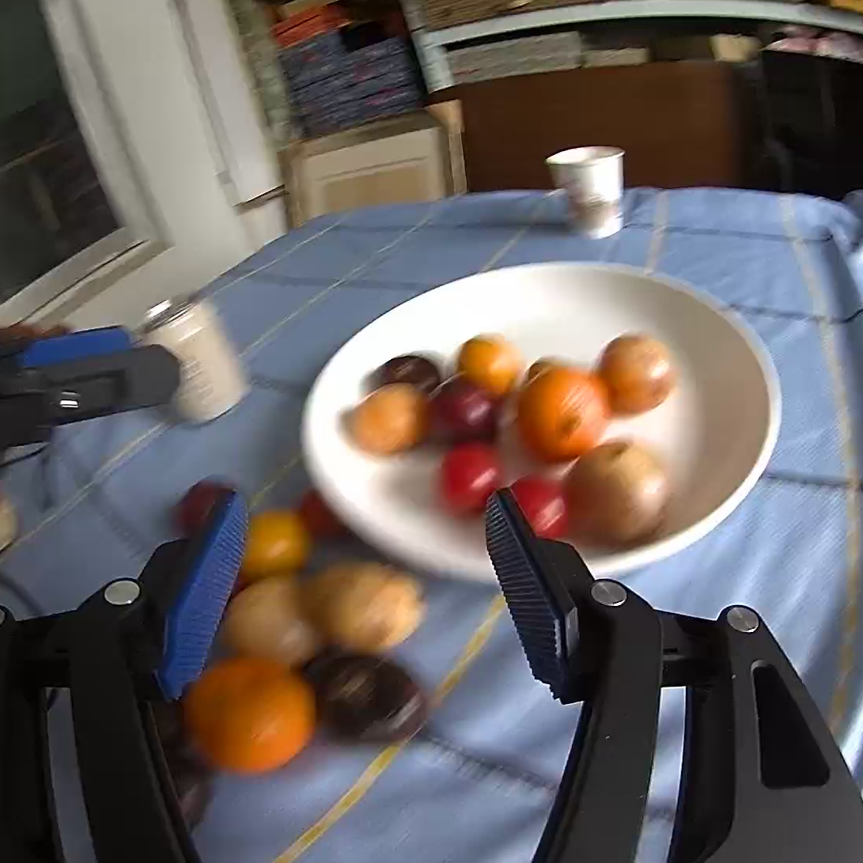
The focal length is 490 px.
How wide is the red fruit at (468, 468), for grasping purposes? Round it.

0.03 m

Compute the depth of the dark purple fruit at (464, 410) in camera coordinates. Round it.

0.23 m

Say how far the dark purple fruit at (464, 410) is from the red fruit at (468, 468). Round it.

0.04 m

